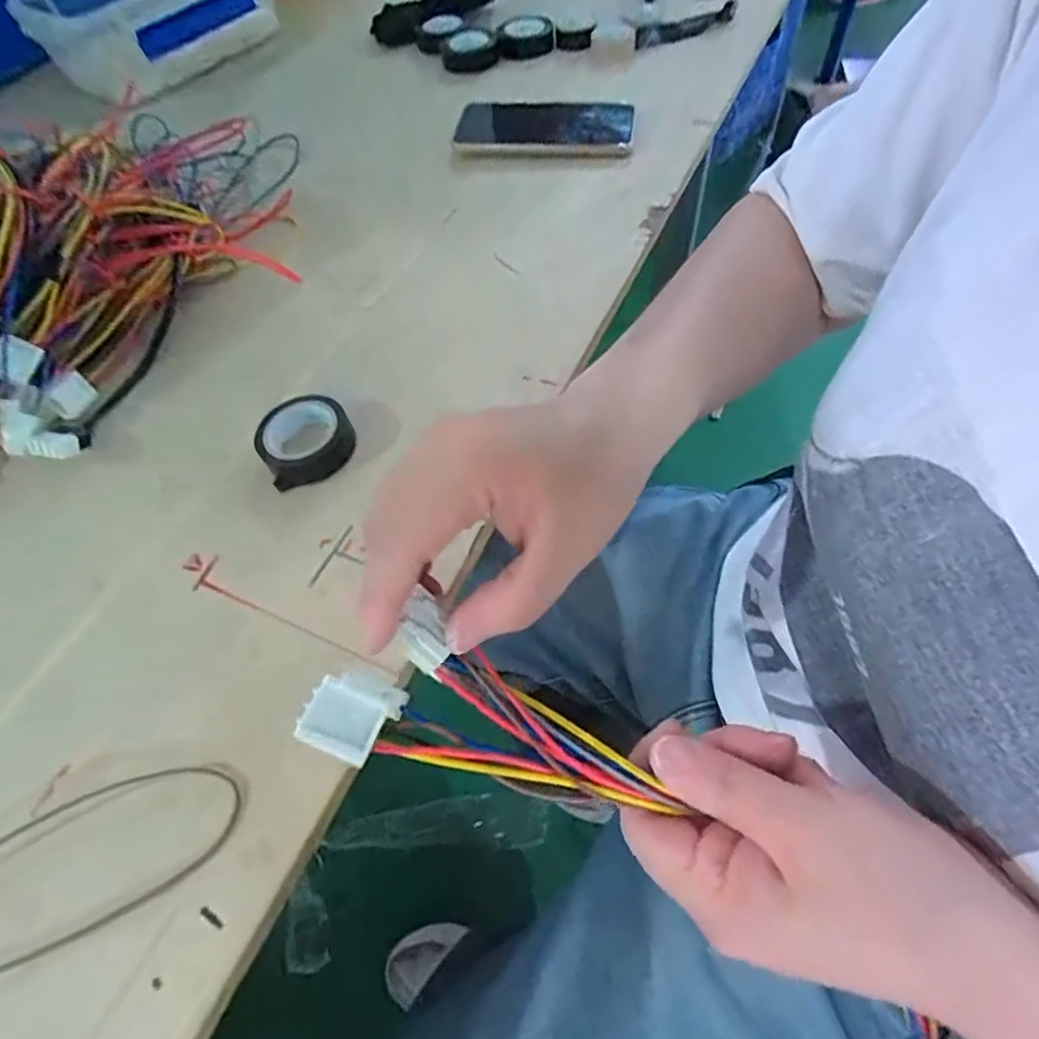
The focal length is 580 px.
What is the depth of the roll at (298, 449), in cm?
35.3
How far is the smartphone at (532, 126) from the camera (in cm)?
53.9
